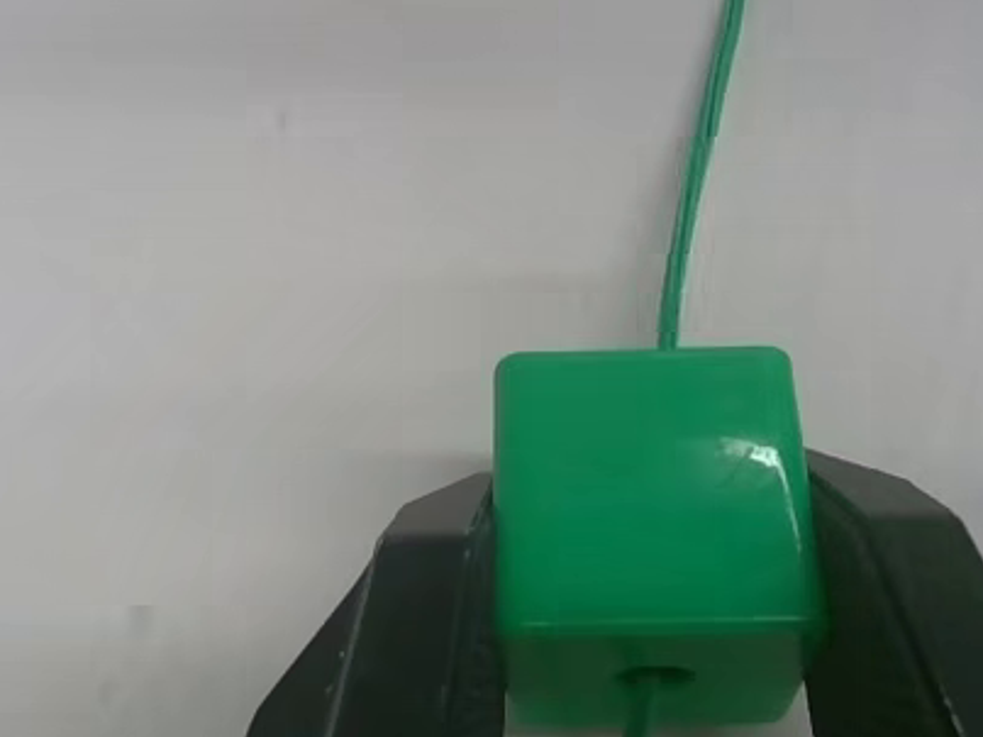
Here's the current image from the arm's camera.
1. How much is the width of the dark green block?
about 2.6 cm
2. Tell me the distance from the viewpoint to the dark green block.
about 8.0 cm
